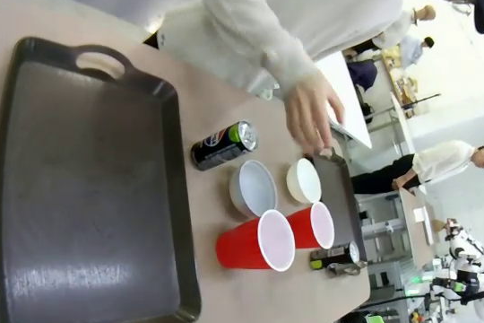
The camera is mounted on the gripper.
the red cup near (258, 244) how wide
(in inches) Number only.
3.2
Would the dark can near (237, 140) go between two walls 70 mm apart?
Yes.
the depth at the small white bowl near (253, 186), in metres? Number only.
0.634
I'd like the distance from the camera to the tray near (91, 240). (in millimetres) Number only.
362
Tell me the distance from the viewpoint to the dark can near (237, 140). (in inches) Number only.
18.9
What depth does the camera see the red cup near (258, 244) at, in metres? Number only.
0.479
